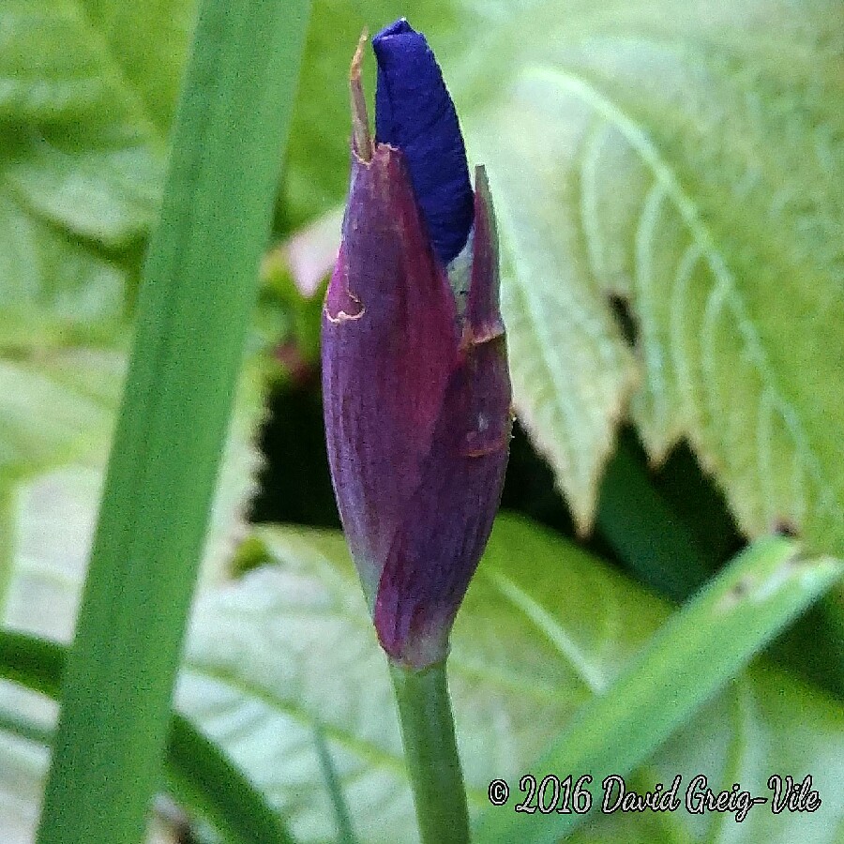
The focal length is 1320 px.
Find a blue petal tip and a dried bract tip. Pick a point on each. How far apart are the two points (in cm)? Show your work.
Blue petal tip: pixel (423, 134), depth ≈ 13.2 cm
Dried bract tip: pixel (359, 105), depth ≈ 12.9 cm
Gap in the image plane ≈ 0.7 cm
Depth gap = 13.2 − 12.9 = 0.3 cm
Distance = √(gap in the image plane² + depth gap²) = √(0.7² + 0.3²) = 0.8 cm
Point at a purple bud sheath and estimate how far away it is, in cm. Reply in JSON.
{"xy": [412, 383], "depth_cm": 13.8}
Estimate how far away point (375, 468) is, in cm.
14.5
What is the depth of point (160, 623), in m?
0.128
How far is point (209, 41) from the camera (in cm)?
12.2
